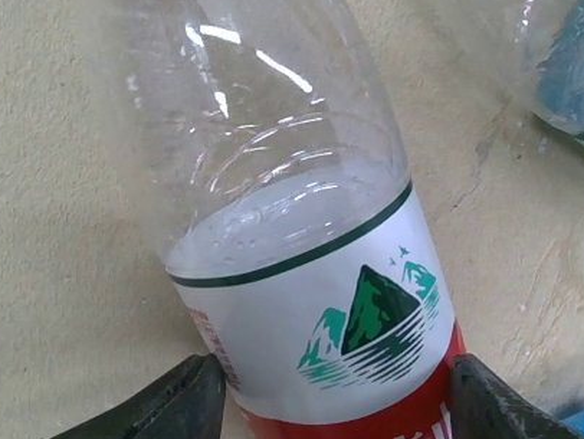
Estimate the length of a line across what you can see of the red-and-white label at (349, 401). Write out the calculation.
True size ≈ 4.7 cm
Opposite edges: (256, 437), (449, 365)
Apparent size = √((449 − 256)² + (437 − 365)²) = 206 px
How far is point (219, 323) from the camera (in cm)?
12.9
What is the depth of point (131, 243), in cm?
16.5
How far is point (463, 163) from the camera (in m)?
0.21
